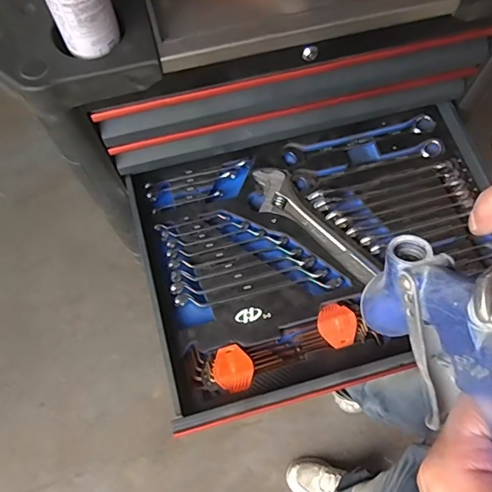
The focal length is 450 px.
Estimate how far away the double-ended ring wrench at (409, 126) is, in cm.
79.2
